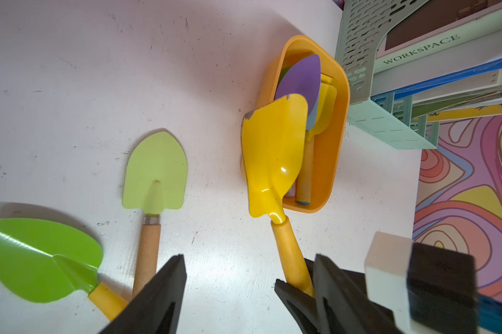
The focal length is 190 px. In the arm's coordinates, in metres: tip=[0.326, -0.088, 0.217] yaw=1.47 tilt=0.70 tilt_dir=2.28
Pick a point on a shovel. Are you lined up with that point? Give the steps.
Shovel: at (45, 258)
Where the gripper would land, going straight down: (176, 199)
Gap right in the picture ≈ -0.128 m
Gap up in the picture ≈ -0.045 m
Picture right, in the arm's axes = (cos(yaw), sin(yaw)) = (cos(1.47), sin(1.47)) = (0.101, 0.995)
Picture up, in the arm's axes = (-sin(yaw), cos(yaw)) = (-0.995, 0.101)
Move = gap right * picture right + gap up * picture up = -0.128 * (0.101, 0.995) + (-0.045) * (-0.995, 0.101) = (0.032, -0.132) m
Target = tip + move = (0.326, -0.088) + (0.032, -0.132) = (0.358, -0.220) m
Distance to move = sqrt(0.032^2 + (-0.132)^2) = 0.136 m
Lined up (within 0.02 m)? 0.136 >= 0.02, so no
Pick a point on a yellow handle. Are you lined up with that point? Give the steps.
Yellow handle: at (296, 273)
Where the gripper would land, going straight down: (176, 199)
Gap right in the picture ≈ 0.084 m
Gap up in the picture ≈ -0.051 m
Picture right, in the arm's axes = (cos(yaw), sin(yaw)) = (cos(1.47), sin(1.47)) = (0.101, 0.995)
Picture up, in the arm's axes = (-sin(yaw), cos(yaw)) = (-0.995, 0.101)
Move = gap right * picture right + gap up * picture up = 0.084 * (0.101, 0.995) + (-0.051) * (-0.995, 0.101) = (0.059, 0.078) m
Target = tip + move = (0.326, -0.088) + (0.059, 0.078) = (0.385, -0.010) m
Distance to move = sqrt(0.059^2 + 0.078^2) = 0.098 m
Lined up (within 0.02 m)? 0.098 >= 0.02, so no
